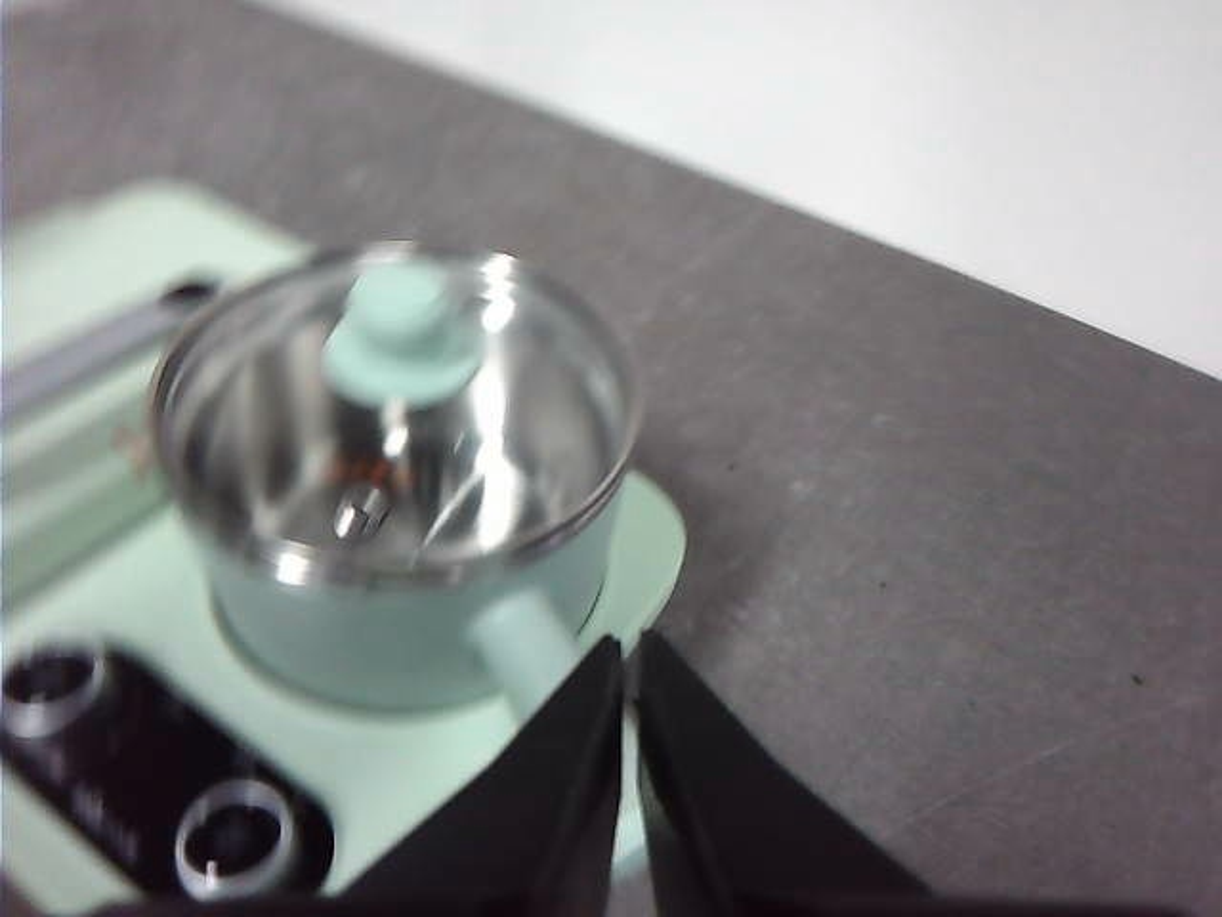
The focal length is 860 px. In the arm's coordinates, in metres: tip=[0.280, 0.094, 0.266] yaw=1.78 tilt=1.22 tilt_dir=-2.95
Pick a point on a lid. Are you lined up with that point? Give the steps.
Lid: at (396, 409)
Where the gripper would land if it went straight down: below the picture
Gap right in the picture ≈ -0.072 m
Gap up in the picture ≈ 0.153 m
Picture right, in the arm's axes = (cos(yaw), sin(yaw)) = (cos(1.78), sin(1.78)) = (-0.208, 0.978)
Picture up, in the arm's axes = (-sin(yaw), cos(yaw)) = (-0.978, -0.208)
Move = gap right × picture right + gap up × picture up = -0.072 × (-0.208, 0.978) + 0.153 × (-0.978, -0.208) = (-0.135, -0.102) m
Goal = tip + move = (0.280, 0.094) + (-0.135, -0.102) = (0.145, -0.008) m
Distance to move = √((-0.135)² + (-0.102)²) = 0.169 m
Lined up (within 0.02 m)? 0.169 ≥ 0.02, so no
